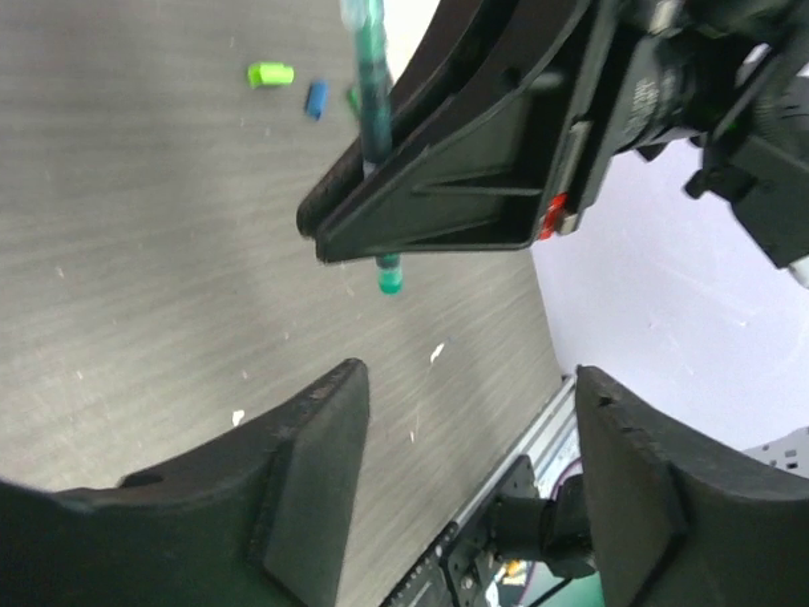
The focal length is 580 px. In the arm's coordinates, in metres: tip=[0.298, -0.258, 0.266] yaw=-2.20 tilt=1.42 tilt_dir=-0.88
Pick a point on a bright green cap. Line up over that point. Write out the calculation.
Bright green cap: pixel (270, 75)
Going straight down, the gripper lands at: (29, 443)
Gap right in the image: about 0.068 m
Gap up in the image: about 0.270 m
Image right, in the arm's axes = (cos(yaw), sin(yaw)) = (cos(-2.20), sin(-2.20)) = (-0.589, -0.808)
Image up, in the arm's axes = (-sin(yaw), cos(yaw)) = (0.808, -0.589)
Move = gap right * image right + gap up * image up = 0.068 * (-0.589, -0.808) + 0.270 * (0.808, -0.589) = (0.178, -0.214) m
New position = tip + move = (0.298, -0.258) + (0.178, -0.214) = (0.476, -0.472) m
Distance to move = sqrt(0.178^2 + (-0.214)^2) = 0.278 m
Lined up already (within 0.02 m)? 0.278 >= 0.02, so no
